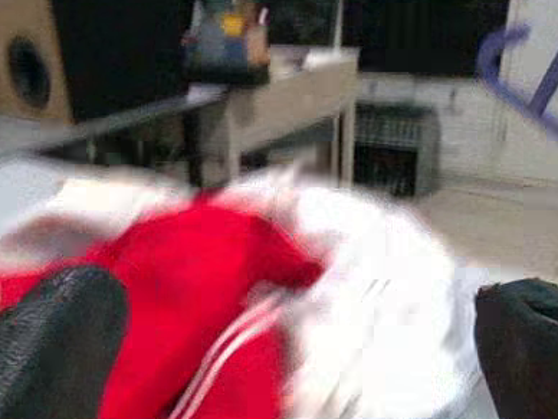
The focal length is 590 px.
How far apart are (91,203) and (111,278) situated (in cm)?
27.2

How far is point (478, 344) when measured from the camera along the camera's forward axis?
0.102 meters

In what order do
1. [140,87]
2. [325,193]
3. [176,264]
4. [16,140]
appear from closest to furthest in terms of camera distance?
[176,264] < [325,193] < [16,140] < [140,87]

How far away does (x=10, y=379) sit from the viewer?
6.1 cm

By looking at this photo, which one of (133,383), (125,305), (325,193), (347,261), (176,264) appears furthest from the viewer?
(325,193)

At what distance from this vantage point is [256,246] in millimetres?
252

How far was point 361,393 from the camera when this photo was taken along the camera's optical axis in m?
0.214

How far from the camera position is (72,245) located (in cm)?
35.0

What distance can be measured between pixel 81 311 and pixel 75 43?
0.867 metres

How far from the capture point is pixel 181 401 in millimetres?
205

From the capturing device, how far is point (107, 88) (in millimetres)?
920

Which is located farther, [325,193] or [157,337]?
[325,193]

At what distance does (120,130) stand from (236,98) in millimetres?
288

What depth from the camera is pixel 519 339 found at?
8.6 cm

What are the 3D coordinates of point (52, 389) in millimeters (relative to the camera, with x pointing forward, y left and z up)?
(68, 27, -22)

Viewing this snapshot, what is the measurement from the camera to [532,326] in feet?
0.273

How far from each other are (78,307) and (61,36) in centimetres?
86.0

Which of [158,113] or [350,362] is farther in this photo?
[158,113]

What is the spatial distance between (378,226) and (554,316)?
24.9cm

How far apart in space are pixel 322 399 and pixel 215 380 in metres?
0.040

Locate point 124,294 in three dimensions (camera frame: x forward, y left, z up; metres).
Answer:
(0.102, 0.028, -0.015)

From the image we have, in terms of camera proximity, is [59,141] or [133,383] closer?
[133,383]

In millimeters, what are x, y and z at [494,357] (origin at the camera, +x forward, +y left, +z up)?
(95, -35, -24)
